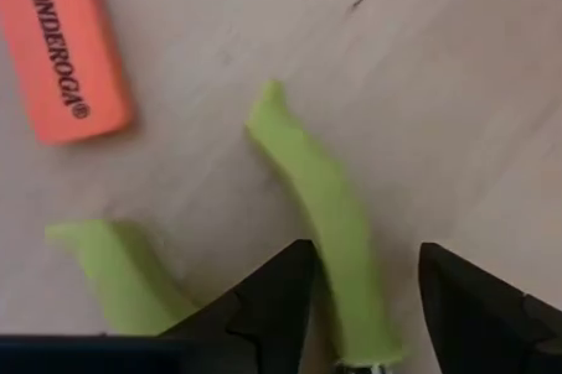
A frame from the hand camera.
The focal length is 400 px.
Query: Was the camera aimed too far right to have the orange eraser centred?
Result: yes
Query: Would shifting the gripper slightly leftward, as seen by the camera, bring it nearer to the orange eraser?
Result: yes
